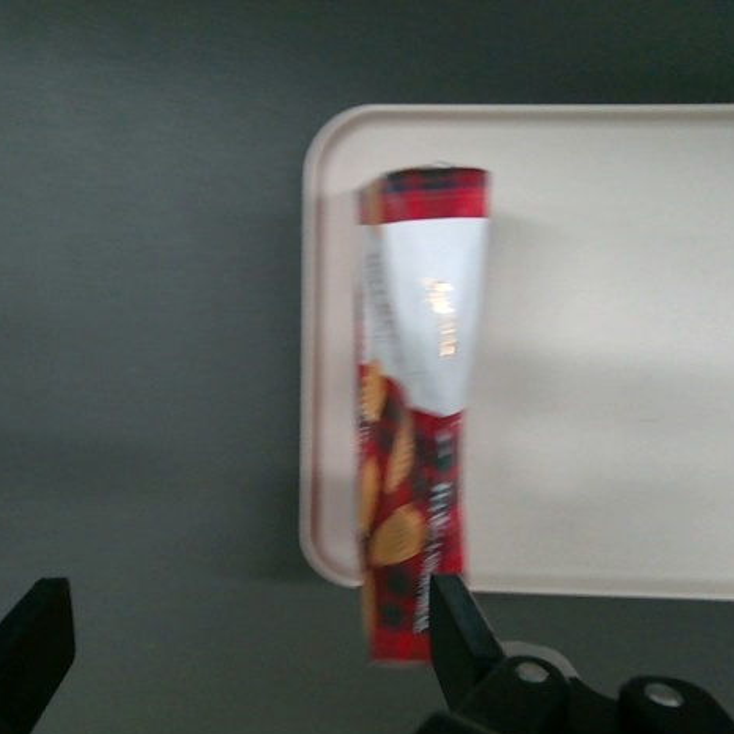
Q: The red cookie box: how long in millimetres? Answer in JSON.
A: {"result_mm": 165}
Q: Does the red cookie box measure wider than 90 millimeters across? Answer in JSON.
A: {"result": false}
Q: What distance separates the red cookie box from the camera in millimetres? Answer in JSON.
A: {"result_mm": 201}
